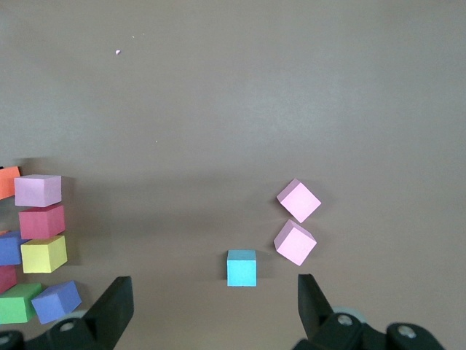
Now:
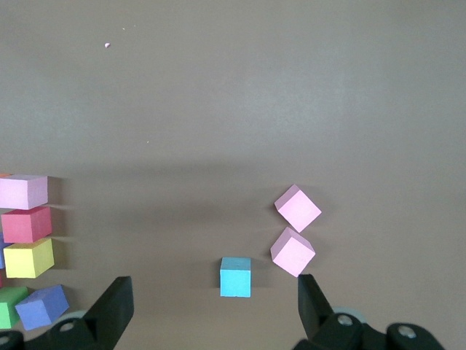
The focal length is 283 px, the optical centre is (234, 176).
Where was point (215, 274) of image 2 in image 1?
[223, 265]
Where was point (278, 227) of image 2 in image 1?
[281, 219]
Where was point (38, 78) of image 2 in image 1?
[52, 83]
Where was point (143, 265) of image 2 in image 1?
[152, 259]
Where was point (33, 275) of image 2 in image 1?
[49, 270]
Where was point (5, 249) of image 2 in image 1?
[22, 245]
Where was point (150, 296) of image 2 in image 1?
[159, 289]
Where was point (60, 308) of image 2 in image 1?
[74, 303]
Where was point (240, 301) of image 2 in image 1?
[247, 291]
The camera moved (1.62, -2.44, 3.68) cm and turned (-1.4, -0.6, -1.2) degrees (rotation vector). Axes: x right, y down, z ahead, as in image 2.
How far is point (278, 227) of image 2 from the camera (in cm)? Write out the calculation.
In image 1: (281, 219)
Lens distortion: small
Without the rotation = (281, 219) rotated by (1.4, 0.6, 1.2) degrees = (283, 213)
Shift in y = 213 − 227 = -14 px
Pixels from centre = 213 − 176 = 37 px
Depth = (focal length × move down − pixels from centre × move ahead) ÷ shift = (283 × (-2.44) − 37 × 3.68) ÷ (-14) = (-690.52 − 136.16) ÷ (-14) = -826.68 ÷ (-14) = 59.0 cm
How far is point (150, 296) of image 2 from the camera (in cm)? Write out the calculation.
In image 1: (159, 289)
Lens distortion: small
Without the rotation = (159, 289) rotated by (1.4, 0.6, 1.2) degrees = (161, 279)
Shift in y = 279 − 296 = -17 px
Pixels from centre = 279 − 176 = 103 px
Depth = (focal length × move down − pixels from centre × move ahead) ÷ shift = (283 × (-2.44) − 103 × 3.68) ÷ (-17) = (-690.52 − 379.04) ÷ (-17) = -1069.56 ÷ (-17) = 62.9 cm
